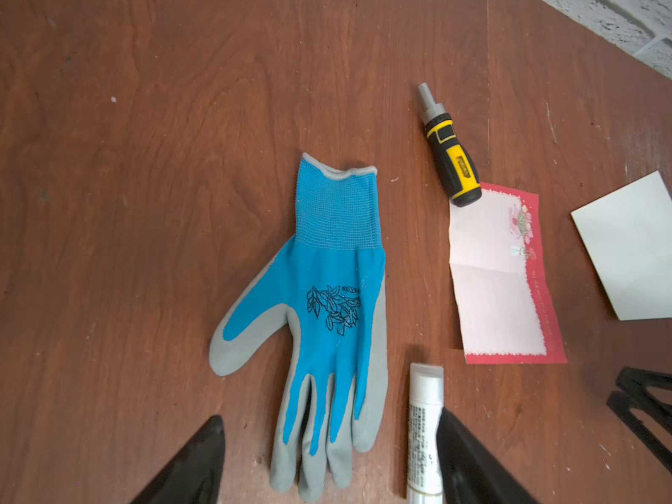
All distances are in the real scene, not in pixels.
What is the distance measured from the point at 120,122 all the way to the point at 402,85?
0.248 meters

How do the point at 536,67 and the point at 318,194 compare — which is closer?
the point at 318,194

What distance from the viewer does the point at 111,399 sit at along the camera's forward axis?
0.552 ft

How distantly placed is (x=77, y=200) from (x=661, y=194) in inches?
26.53

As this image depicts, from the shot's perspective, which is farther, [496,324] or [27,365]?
[496,324]

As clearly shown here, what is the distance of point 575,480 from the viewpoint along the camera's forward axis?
0.274 meters

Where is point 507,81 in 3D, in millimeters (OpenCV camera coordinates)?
(206, -191, 356)

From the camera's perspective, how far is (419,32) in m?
0.321

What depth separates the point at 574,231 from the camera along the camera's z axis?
13.54 inches

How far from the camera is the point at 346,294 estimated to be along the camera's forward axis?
0.218 metres

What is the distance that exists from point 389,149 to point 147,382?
257 millimetres

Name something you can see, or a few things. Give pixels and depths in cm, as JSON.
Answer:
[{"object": "blue-and-grey knitted work glove", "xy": [330, 285], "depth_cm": 21.6}, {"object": "cream-white paper envelope", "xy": [638, 258], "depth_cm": 37.0}, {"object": "black-and-yellow stubby screwdriver", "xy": [451, 160], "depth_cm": 26.8}, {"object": "white plastic tube", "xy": [423, 430], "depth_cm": 20.8}]

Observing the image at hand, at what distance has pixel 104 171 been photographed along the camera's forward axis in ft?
0.631

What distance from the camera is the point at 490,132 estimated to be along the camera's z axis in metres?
0.328

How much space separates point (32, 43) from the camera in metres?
0.194

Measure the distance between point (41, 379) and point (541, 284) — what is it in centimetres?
41.7

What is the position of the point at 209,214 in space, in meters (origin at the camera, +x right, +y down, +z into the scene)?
(-0.092, -0.025, 0.209)

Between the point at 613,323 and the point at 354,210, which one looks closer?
the point at 354,210
